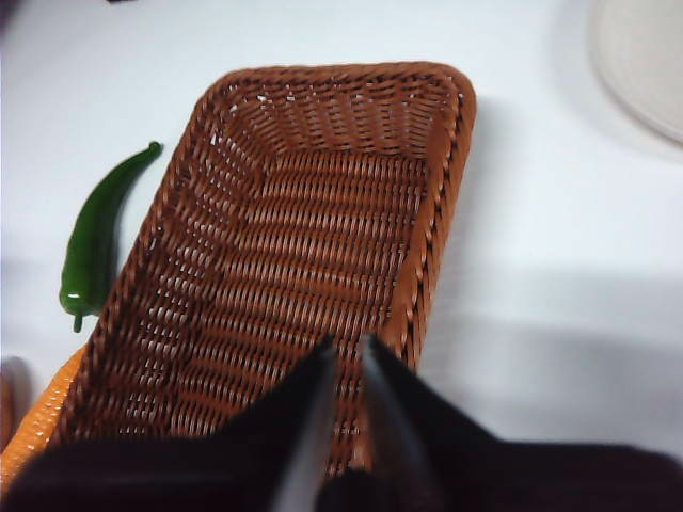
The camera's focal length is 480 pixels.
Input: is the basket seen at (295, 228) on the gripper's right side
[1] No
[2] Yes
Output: 1
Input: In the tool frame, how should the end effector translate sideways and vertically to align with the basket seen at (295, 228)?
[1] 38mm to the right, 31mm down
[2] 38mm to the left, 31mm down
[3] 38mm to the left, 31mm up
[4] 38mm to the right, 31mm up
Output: 2
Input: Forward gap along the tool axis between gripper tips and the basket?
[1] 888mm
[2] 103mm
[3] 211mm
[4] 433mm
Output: 3
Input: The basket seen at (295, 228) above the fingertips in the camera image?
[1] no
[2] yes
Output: 2
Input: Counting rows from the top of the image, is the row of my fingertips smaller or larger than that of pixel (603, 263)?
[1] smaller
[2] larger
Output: 2
